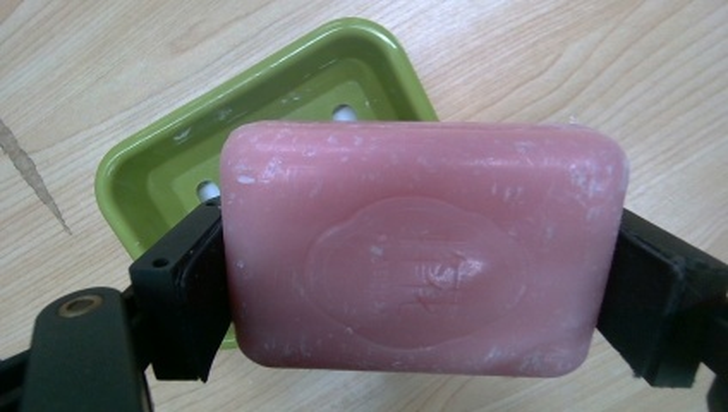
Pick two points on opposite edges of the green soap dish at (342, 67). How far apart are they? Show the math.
Real size ≈ 12.6 cm
Opposite edges: (99, 201), (407, 59)
Size in the image = sqrt((407 - 99)^2 + (201 - 59)^2) = 339 px
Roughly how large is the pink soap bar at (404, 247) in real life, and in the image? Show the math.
Real size ≈ 7.1 cm
Opposite edges: (225, 245), (612, 251)
Size in the image = sqrt((612 - 225)^2 + (251 - 245)^2) = 387 px
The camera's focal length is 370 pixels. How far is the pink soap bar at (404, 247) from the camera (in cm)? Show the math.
Depth = focal length * real size / size in the image = 370 * 7.1 / 387 = 6.8 cm
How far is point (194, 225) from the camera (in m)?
0.080
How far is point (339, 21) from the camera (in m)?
0.131
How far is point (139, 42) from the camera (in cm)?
16.5
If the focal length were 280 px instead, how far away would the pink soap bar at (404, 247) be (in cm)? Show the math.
Depth = focal length * real size / size in the image = 280 * 7.1 / 387 = 5.1 cm
